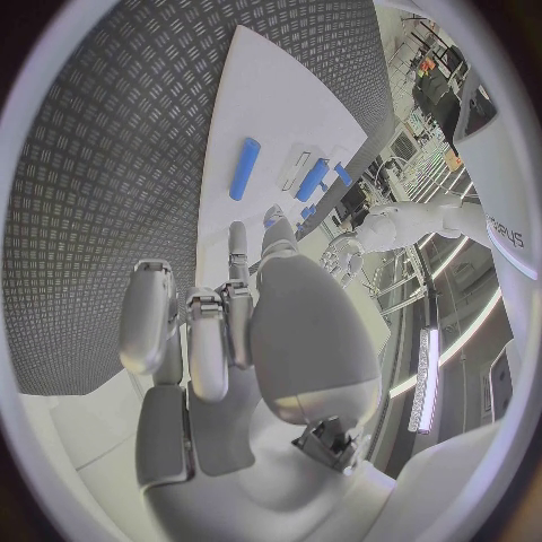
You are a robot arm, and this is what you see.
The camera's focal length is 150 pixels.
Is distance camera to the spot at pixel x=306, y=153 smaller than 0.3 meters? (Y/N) Y.
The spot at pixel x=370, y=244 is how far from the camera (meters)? Approximately 0.379 meters.
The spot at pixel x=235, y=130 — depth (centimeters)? Approximately 10.0 centimeters.
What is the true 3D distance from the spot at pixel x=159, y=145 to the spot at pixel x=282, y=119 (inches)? Approximately 4.2 inches.
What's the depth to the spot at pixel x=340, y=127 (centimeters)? Approximately 17.6 centimeters.
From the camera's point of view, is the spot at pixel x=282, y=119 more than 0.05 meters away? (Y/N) Y.
